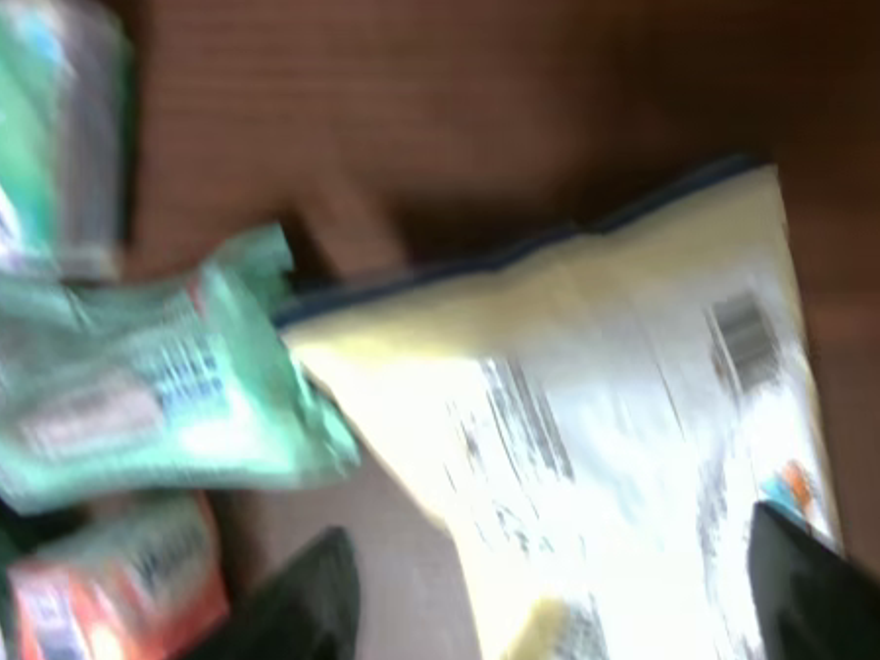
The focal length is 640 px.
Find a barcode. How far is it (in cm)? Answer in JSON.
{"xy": [741, 320], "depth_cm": 15.3}
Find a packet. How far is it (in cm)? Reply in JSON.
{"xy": [118, 592], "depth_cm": 16.1}
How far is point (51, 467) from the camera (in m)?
0.17
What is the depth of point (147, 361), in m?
0.17
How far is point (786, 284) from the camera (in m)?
0.16
